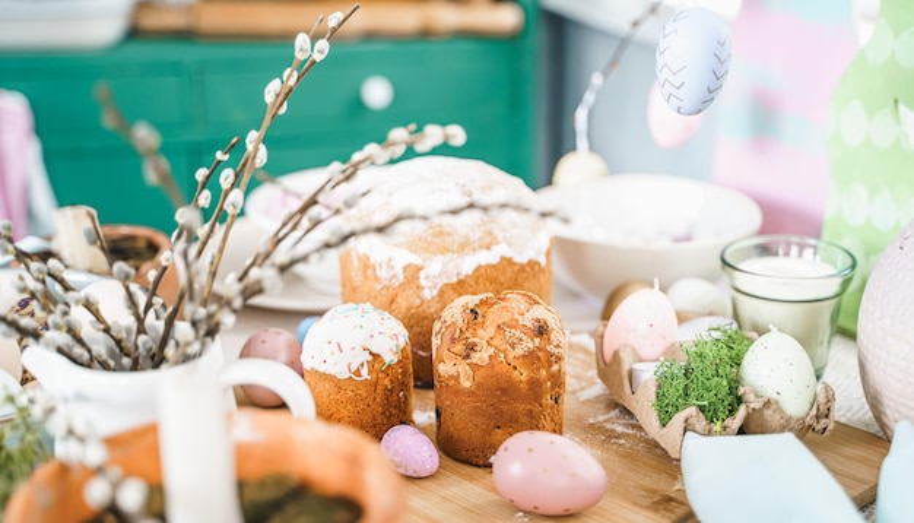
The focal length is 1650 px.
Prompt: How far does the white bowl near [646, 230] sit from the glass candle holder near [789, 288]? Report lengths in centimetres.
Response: The white bowl near [646, 230] lies at a distance from the glass candle holder near [789, 288] of about 21.6 cm.

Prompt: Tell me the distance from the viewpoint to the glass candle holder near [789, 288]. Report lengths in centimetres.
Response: From the look of it, the glass candle holder near [789, 288] is 105.6 cm from the camera.

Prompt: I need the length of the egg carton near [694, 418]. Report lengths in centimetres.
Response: The overall length of the egg carton near [694, 418] works out to 13.6 cm.

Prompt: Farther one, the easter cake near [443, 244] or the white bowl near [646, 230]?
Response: Given the easter cake near [443, 244] and the white bowl near [646, 230], the farther one from the lens is the white bowl.

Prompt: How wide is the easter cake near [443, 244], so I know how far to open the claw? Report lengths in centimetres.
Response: The breadth of the easter cake near [443, 244] is about 13.2 cm.

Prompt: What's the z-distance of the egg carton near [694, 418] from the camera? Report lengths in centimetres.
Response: The camera sees the egg carton near [694, 418] at a depth of 94.1 cm.

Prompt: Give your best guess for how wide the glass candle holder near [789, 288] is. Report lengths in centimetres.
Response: The breadth of the glass candle holder near [789, 288] is about 8.6 cm.

